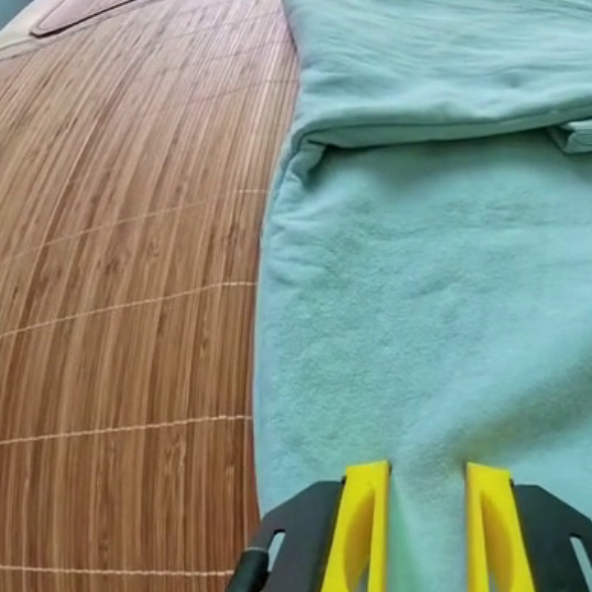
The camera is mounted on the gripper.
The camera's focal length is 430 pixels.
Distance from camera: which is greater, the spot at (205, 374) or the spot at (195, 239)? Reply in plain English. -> Checking the spot at (205, 374) against the spot at (195, 239), the farther from the camera turns out to be the spot at (195, 239).
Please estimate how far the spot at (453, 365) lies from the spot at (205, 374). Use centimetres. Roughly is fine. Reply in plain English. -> A straight line from the spot at (453, 365) to the spot at (205, 374) would be 11 cm long.
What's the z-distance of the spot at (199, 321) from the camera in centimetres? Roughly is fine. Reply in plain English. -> In this image, the depth of the spot at (199, 321) is roughly 21 cm.
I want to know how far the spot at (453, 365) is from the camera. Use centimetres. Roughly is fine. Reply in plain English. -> The camera depth at the spot at (453, 365) is 16 cm.
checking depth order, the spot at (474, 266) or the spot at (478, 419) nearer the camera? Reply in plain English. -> Comparing the spot at (474, 266) and the spot at (478, 419), the smaller distance from the camera belongs to the spot at (478, 419).
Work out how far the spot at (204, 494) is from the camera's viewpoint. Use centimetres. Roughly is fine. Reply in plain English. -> In this image, the depth of the spot at (204, 494) is roughly 16 cm.
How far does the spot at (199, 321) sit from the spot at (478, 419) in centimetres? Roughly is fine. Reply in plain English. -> The spot at (199, 321) lies at a distance from the spot at (478, 419) of about 13 cm.
